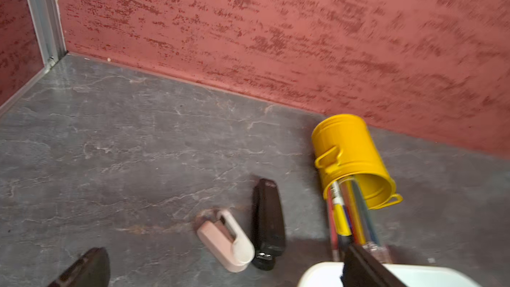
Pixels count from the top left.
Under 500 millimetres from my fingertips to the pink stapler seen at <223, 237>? yes
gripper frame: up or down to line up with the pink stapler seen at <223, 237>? down
